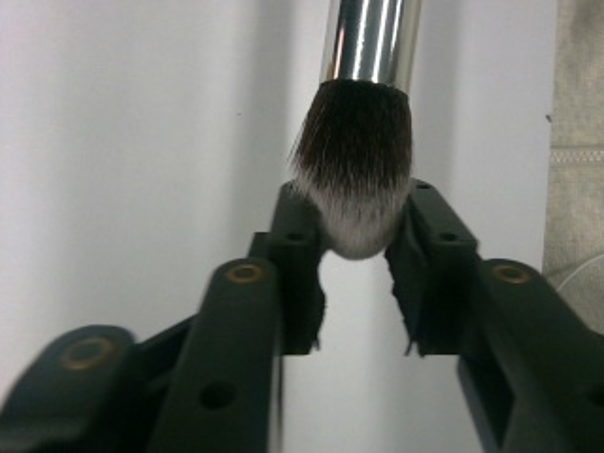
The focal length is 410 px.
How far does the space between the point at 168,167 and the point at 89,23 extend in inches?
2.65

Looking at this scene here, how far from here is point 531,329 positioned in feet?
0.20

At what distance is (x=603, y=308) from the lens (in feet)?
0.71

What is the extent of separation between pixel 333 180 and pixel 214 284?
0.04 m

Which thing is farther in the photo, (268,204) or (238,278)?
(268,204)

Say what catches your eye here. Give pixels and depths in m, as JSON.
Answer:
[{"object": "chrome ferrule", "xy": [374, 42], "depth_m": 0.097}]

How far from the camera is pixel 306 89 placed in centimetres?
18.0

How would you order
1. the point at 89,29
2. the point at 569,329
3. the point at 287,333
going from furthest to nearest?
the point at 89,29 → the point at 287,333 → the point at 569,329

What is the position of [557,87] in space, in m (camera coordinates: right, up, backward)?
(0.143, 0.078, -0.220)

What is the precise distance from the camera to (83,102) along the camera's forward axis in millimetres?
177

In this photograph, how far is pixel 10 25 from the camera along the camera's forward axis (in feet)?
0.57

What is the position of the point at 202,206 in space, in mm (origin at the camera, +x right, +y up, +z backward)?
(-43, 9, -180)

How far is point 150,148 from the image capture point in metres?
0.18

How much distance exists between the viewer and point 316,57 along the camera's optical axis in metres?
0.18

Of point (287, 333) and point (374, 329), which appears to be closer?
point (287, 333)

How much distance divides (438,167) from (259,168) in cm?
8.1

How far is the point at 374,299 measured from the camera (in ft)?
0.61
